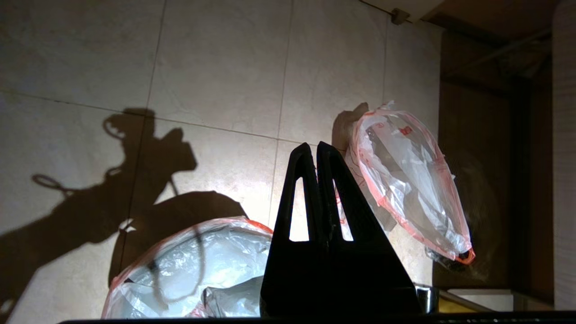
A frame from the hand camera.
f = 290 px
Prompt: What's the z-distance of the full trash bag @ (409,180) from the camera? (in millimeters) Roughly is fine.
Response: 617 mm

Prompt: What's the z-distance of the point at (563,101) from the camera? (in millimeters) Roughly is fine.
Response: 556 mm

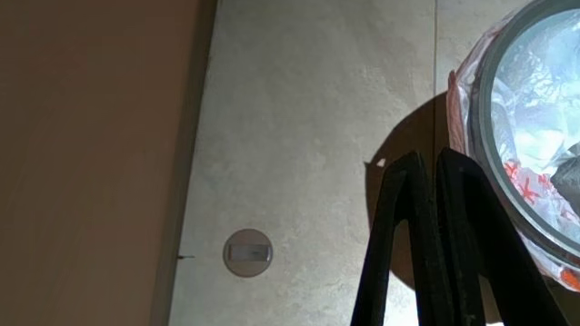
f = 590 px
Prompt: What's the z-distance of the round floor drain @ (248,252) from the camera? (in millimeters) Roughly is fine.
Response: 712 mm

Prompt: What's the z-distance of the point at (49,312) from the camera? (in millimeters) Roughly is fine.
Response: 444 mm

